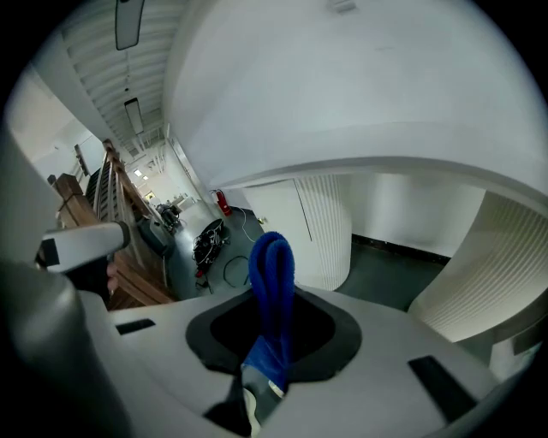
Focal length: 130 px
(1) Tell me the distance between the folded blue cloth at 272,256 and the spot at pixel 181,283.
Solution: 155.4 centimetres
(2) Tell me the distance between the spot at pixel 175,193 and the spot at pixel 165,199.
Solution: 48.4 centimetres
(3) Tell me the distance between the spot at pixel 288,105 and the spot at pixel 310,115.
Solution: 14.3 centimetres
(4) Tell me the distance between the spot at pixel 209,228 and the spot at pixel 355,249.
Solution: 167.2 centimetres
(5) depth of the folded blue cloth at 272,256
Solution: 9.2 centimetres
